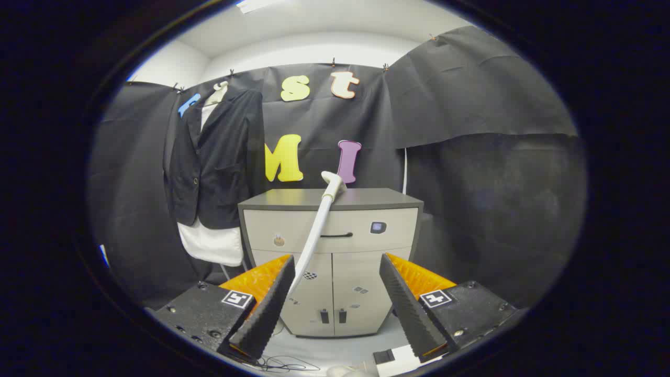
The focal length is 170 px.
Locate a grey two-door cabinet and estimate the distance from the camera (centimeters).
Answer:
(335, 262), 48.0 centimeters

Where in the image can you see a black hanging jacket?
[214,162]

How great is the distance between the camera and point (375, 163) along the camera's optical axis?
98.8 centimetres

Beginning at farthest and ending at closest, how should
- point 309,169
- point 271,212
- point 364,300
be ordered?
point 309,169 > point 364,300 > point 271,212

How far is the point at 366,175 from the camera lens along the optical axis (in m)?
1.01

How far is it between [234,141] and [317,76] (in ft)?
2.80

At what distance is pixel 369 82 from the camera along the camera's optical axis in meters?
0.91

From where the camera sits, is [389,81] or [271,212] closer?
[271,212]

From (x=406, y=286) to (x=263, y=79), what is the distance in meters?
1.42

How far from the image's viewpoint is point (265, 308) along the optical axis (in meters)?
0.06

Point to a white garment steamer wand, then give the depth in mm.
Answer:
(321,220), 388 mm

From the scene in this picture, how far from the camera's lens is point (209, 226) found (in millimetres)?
456

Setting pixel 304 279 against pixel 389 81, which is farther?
pixel 389 81

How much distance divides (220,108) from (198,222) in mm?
507

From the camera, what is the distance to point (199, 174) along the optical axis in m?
0.47

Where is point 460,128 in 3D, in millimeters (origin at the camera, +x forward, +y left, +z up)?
(481, -467, 281)

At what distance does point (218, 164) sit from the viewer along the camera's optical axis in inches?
18.76

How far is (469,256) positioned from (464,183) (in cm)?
37.1

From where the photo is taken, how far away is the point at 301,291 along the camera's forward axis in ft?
1.62

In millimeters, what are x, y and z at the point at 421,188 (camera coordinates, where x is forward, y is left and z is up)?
(834, -437, 15)
